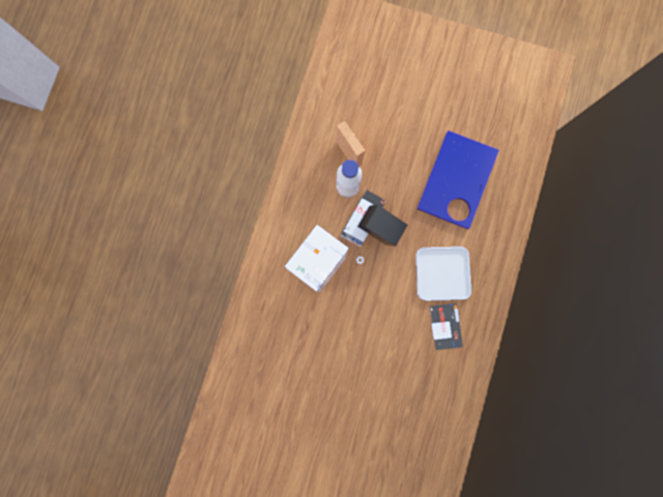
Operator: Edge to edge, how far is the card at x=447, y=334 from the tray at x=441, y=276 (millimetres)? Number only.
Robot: 7
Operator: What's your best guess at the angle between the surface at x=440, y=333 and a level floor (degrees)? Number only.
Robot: 0
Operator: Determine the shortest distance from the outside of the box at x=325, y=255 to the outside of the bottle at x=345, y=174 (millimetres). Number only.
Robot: 101
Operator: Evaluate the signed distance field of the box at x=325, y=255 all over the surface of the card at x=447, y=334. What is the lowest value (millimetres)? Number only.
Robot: 191
